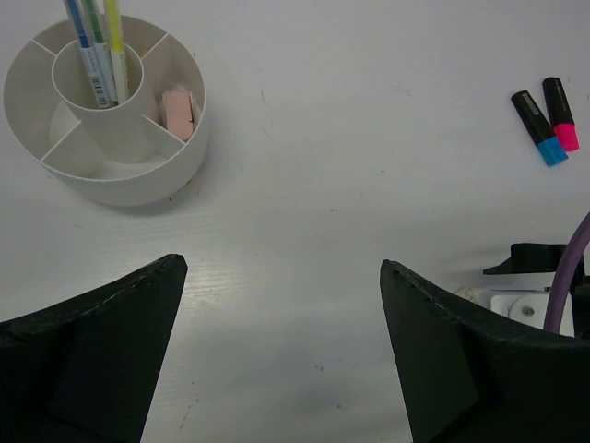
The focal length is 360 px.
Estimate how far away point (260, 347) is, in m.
0.345
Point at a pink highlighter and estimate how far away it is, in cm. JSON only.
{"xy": [558, 106], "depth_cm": 47.1}
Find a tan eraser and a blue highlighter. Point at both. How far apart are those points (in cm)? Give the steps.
Tan eraser: pixel (177, 101), depth ≈ 31.3 cm
Blue highlighter: pixel (541, 133), depth ≈ 45.2 cm
Offset across the image ≈ 41.3 cm
Depth offset = 45.2 − 31.3 = 13.9 cm
Straight-line distance = √(offset across the image² + depth offset²) = √(41.3² + 13.9²) = 43.6 cm
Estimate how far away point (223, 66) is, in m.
0.408
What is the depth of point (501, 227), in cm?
42.5
